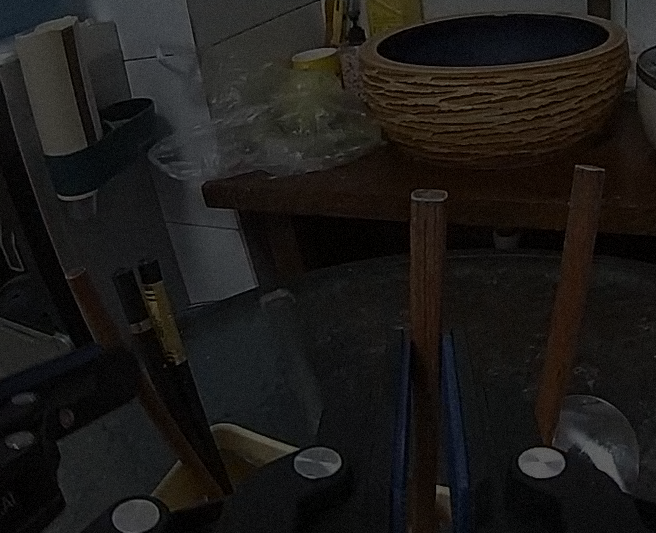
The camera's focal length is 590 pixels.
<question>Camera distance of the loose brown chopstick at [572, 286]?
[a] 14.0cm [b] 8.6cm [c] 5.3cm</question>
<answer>a</answer>
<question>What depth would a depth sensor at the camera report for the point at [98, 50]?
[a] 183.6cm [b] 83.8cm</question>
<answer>b</answer>
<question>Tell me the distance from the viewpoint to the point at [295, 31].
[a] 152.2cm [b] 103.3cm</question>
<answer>b</answer>
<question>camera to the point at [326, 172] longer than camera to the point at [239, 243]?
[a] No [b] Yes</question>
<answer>a</answer>
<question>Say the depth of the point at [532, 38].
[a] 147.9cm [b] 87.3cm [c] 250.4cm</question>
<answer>b</answer>
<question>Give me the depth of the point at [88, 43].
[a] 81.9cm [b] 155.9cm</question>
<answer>a</answer>
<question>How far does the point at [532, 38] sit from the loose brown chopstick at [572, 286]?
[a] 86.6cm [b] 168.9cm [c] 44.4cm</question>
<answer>a</answer>
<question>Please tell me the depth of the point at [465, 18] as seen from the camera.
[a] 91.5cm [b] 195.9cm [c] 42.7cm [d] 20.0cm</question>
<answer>a</answer>
